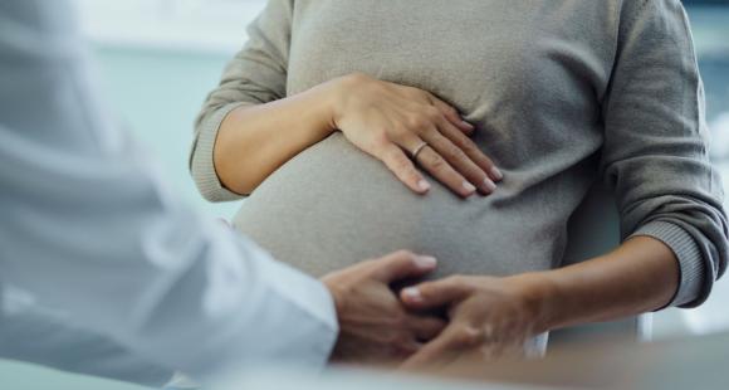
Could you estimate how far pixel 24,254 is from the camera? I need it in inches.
Close to 38.9 inches.
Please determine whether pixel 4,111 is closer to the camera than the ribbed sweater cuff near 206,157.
Yes
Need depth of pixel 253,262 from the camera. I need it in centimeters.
About 109.0 centimeters.
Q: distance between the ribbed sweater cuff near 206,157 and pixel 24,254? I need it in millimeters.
Close to 561 millimeters.
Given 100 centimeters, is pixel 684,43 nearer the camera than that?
No
